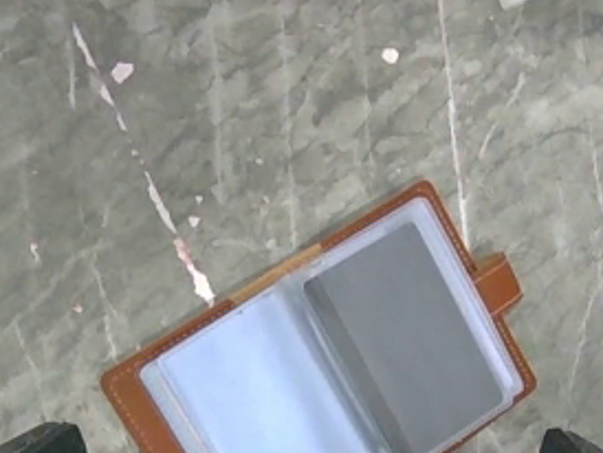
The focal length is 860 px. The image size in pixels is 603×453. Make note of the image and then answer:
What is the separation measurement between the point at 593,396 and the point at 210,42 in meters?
0.229

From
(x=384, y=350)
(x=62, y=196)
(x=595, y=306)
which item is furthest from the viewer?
(x=595, y=306)

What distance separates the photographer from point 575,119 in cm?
40.3

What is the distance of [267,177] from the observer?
13.59 inches

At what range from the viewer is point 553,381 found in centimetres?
38.1

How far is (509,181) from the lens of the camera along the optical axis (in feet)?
1.266

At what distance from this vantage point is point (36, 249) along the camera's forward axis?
311 mm

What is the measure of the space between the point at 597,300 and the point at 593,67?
110 mm

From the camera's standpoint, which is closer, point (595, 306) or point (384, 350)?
point (384, 350)

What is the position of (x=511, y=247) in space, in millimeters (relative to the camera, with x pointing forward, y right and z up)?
(382, 93, -10)

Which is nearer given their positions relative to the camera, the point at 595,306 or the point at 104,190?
the point at 104,190

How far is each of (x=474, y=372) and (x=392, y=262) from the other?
0.189ft

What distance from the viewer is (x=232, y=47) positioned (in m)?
0.347

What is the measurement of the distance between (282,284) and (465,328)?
0.259 feet

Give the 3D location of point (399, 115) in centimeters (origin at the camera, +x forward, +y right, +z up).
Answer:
(37.0, 4.1, 4.6)

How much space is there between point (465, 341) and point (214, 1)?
0.547 ft

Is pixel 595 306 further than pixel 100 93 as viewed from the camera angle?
Yes

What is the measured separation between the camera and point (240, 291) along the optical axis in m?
0.333

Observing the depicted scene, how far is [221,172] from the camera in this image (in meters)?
0.339

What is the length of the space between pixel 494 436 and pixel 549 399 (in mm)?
33

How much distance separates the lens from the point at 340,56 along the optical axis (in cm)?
36.4

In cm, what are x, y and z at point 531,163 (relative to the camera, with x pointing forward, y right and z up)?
(39.1, 10.4, 2.8)

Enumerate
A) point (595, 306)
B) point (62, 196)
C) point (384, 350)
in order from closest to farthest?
point (62, 196), point (384, 350), point (595, 306)
